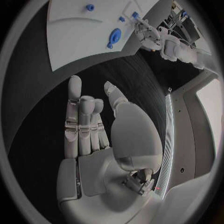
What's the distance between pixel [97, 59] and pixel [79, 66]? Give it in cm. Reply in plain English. Best guess: 10 cm.
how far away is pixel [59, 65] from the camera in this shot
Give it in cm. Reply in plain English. The camera is 13 cm from pixel [59, 65].
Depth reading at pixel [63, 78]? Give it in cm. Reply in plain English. Estimated at 19 cm.
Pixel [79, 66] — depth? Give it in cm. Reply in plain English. Close to 22 cm.
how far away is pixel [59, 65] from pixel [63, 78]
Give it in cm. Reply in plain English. roughly 7 cm
